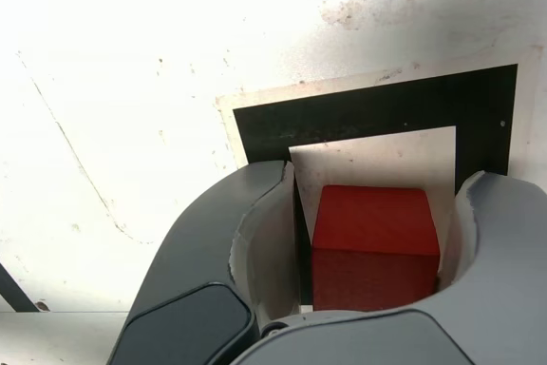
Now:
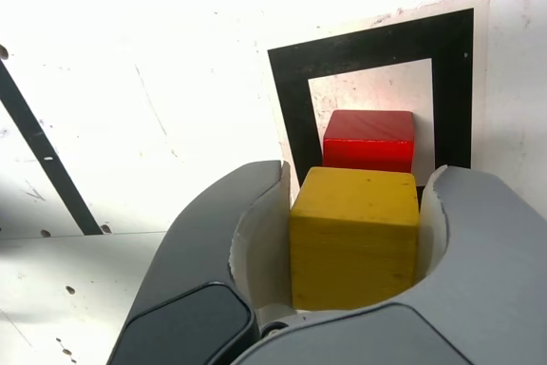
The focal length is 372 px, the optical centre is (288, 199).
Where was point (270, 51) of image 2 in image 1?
[236, 111]
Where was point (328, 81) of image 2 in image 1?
[315, 150]
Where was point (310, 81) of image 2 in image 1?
[291, 149]
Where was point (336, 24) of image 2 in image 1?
[327, 79]
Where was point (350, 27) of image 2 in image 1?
[346, 83]
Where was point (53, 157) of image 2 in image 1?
out of view
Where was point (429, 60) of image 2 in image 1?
[453, 128]
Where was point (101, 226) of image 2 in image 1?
[35, 303]
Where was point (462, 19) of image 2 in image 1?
[500, 78]
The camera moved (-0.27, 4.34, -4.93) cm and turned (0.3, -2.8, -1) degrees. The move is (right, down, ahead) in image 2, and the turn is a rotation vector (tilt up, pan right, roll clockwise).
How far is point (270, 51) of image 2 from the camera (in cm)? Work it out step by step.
In image 1: (236, 111)
Lens distortion: small
Corrected for the turn = (236, 111) rotated by (-0.3, 2.8, 1) degrees = (256, 113)
Shift in y = 113 - 51 = 62 px
Pixels from centre = 113 - 199 = -86 px
Depth = (focal length * move down - pixels from centre * move ahead) / shift = (372 * 4.34 - (-86) * (-4.93)) / 62 = (1614.48 - 423.98) / 62 = 1190.5 / 62 = 19.2 cm
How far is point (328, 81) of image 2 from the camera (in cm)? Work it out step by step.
In image 1: (315, 150)
Lens distortion: small
Corrected for the turn = (315, 150) rotated by (-0.3, 2.8, 1) degrees = (334, 152)
Shift in y = 152 - 81 = 71 px
Pixels from centre = 152 - 199 = -47 px
Depth = (focal length * move down - pixels from centre * move ahead) / shift = (372 * 4.34 - (-47) * (-4.93)) / 71 = (1614.48 - 231.71) / 71 = 1382.77 / 71 = 19.5 cm
